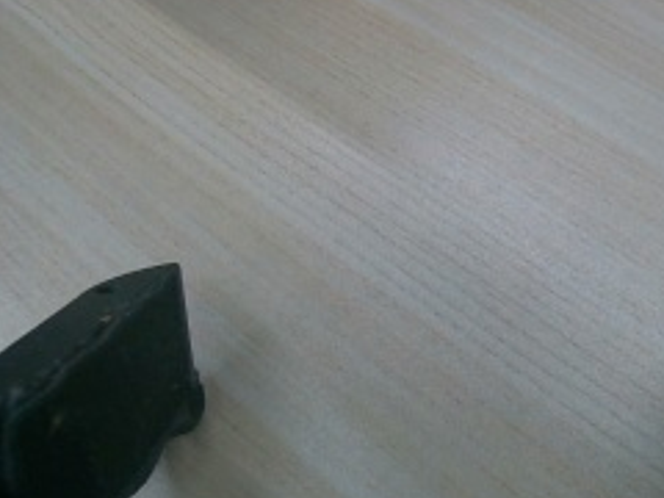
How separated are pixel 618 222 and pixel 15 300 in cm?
11.0

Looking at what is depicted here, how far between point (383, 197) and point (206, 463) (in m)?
0.055

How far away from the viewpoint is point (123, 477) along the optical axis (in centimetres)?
7.3

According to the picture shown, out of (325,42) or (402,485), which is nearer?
(402,485)

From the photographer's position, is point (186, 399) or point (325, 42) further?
point (325, 42)

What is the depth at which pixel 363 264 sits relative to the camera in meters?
0.109

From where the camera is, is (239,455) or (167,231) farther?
(167,231)

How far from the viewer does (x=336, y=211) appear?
0.377 ft

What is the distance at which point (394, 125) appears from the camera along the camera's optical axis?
0.122m

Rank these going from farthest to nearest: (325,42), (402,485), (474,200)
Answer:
(325,42) → (474,200) → (402,485)

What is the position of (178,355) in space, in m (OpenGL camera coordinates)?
(-0.020, -0.014, -0.085)

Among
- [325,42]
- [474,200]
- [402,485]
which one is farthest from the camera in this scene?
[325,42]

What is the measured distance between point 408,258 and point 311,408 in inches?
1.21

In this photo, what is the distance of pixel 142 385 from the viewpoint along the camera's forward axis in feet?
0.251

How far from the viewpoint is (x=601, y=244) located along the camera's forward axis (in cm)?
10.4

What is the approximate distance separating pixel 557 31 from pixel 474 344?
0.075 meters

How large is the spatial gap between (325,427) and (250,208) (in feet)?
0.144

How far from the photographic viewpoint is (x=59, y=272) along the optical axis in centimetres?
11.8

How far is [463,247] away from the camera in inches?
4.25

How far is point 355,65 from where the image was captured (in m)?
0.130

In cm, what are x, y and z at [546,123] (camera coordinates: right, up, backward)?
(4.4, 2.6, -11.7)

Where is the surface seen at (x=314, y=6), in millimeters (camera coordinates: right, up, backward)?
(-4, 56, -140)

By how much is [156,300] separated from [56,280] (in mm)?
46
